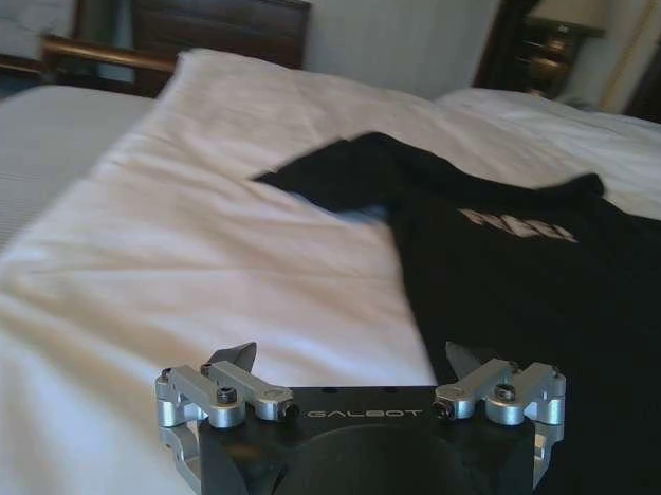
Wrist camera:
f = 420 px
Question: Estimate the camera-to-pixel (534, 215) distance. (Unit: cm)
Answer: 63.1cm.

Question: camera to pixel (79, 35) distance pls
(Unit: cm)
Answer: 245.8cm.

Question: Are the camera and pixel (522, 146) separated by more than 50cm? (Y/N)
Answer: Y.

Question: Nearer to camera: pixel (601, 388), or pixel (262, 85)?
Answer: Pixel (601, 388).

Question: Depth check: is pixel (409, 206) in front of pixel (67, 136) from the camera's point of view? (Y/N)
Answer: Y.

